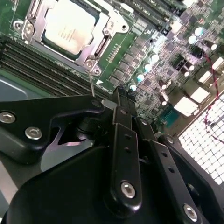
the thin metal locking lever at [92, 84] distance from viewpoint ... 219 millimetres
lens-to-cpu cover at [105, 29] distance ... 187 millimetres
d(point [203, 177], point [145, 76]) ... 144 millimetres
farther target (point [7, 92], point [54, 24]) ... point [7, 92]
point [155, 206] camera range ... 70 millimetres
